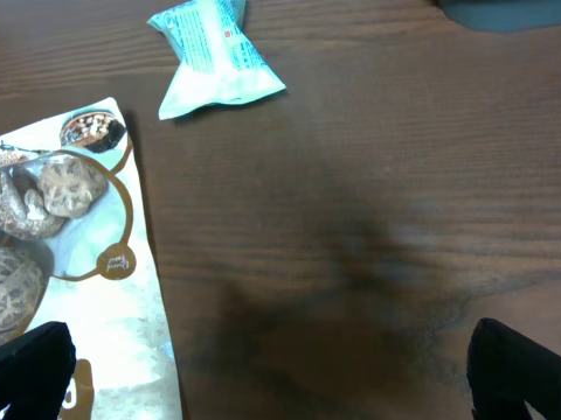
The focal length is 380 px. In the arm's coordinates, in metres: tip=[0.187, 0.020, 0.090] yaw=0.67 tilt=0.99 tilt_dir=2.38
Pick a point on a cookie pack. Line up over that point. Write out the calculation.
Cookie pack: pixel (16, 246)
Spot straight below the gripper: (293, 384)
Gap right in the picture ≈ -0.156 m
Gap up in the picture ≈ 0.072 m
Picture right, in the arm's axes = (cos(yaw), sin(yaw)) = (cos(0.67), sin(0.67)) = (0.784, 0.621)
Picture up, in the arm's axes = (-sin(yaw), cos(yaw)) = (-0.621, 0.784)
Move = gap right × picture right + gap up × picture up = -0.156 × (0.784, 0.621) + 0.072 × (-0.621, 0.784) = (-0.167, -0.040) m
Goal = tip + move = (0.187, 0.020) + (-0.167, -0.040) = (0.020, -0.020) m
Length of the move = √((-0.167)² + (-0.040)²) = 0.172 m
Already lined up (within 0.02 m)? 0.172 ≥ 0.02, so no
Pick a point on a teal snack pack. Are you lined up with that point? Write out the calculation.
Teal snack pack: pixel (216, 53)
Spot straight below the gripper: (293, 384)
Gap right in the picture ≈ -0.038 m
Gap up in the picture ≈ 0.203 m
Picture right, in the arm's axes = (cos(yaw), sin(yaw)) = (cos(0.67), sin(0.67)) = (0.784, 0.621)
Picture up, in the arm's axes = (-sin(yaw), cos(yaw)) = (-0.621, 0.784)
Move = gap right × picture right + gap up × picture up = -0.038 × (0.784, 0.621) + 0.203 × (-0.621, 0.784) = (-0.156, 0.136) m
Goal = tip + move = (0.187, 0.020) + (-0.156, 0.136) = (0.031, 0.156) m
Length of the move = √((-0.156)² + 0.136²) = 0.207 m
Lined up (within 0.02 m)? 0.207 ≥ 0.02, so no
